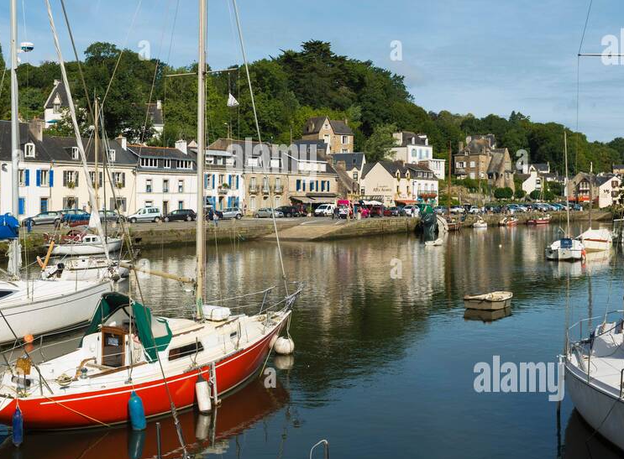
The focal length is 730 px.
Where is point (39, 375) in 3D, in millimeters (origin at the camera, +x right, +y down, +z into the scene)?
(-6004, 3210, 15944)

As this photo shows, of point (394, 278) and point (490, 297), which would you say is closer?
point (490, 297)

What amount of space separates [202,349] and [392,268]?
32.9 m

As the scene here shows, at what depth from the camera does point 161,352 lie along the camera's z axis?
17539 millimetres

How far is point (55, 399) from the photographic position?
15739mm

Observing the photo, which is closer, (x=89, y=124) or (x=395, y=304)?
(x=395, y=304)

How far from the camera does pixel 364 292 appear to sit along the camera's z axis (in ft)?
129

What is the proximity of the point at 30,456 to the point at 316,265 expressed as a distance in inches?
1450

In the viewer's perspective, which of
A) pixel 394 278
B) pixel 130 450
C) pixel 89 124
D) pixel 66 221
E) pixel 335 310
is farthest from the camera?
pixel 89 124

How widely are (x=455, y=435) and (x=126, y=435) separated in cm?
771

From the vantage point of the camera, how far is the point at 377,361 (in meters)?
24.7

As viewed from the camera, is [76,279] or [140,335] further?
[76,279]

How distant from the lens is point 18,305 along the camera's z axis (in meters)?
23.9

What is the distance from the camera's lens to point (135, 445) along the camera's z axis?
16.3 m

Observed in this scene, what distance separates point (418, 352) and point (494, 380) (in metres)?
3.95

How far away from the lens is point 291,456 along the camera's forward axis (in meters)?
16.3

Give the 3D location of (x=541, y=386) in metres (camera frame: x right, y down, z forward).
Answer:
(6.74, 4.62, 22.28)

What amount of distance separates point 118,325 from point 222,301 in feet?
51.8

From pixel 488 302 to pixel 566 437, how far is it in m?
16.9

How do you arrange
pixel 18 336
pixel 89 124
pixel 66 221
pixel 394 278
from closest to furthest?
pixel 18 336
pixel 394 278
pixel 66 221
pixel 89 124

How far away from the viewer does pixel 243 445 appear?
1681 cm

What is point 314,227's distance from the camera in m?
75.0

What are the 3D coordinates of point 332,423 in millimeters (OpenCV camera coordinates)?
(502, 4815, 18507)
